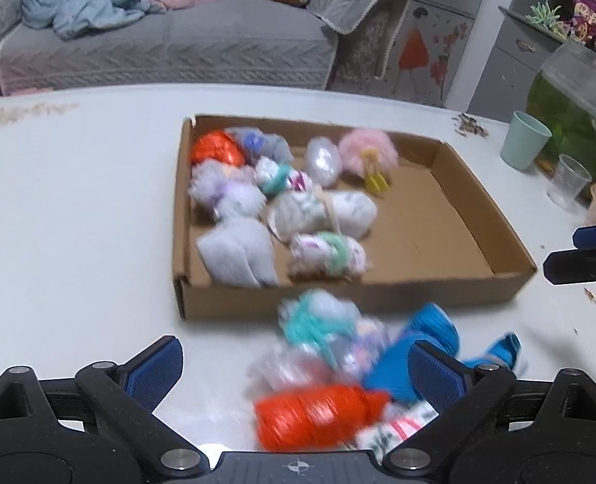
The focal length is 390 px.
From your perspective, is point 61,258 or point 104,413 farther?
point 61,258

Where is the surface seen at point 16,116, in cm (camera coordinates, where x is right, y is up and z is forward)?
(-41.0, 18.8, 43.3)

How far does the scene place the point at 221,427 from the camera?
224 millimetres

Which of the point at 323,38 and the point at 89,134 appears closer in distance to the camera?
the point at 89,134

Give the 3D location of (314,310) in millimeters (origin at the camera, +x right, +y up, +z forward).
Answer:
(10, -44, 245)

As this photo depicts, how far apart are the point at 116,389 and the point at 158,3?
1.405m

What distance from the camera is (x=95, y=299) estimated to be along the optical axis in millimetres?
269

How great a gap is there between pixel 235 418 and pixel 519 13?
1.676 meters

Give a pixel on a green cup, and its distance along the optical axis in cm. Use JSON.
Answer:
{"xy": [524, 140], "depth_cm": 54.1}

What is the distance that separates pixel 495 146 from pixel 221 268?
0.597 m

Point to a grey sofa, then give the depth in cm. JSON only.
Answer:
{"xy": [174, 7], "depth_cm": 114.8}

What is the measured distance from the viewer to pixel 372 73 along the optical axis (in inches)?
52.85

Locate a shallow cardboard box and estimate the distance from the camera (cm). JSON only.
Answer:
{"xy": [471, 225], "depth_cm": 41.6}

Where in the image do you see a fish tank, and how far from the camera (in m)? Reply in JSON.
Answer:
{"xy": [595, 106], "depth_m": 0.460}

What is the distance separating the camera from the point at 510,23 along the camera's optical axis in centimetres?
122.5

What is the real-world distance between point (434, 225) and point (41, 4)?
53.97 inches

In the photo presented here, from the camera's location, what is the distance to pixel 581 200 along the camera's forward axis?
564 millimetres

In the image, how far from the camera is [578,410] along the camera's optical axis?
71 millimetres

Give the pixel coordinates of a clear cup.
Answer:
[568,182]

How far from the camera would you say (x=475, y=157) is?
569mm

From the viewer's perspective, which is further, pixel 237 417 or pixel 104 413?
pixel 237 417

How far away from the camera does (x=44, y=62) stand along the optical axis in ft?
2.999
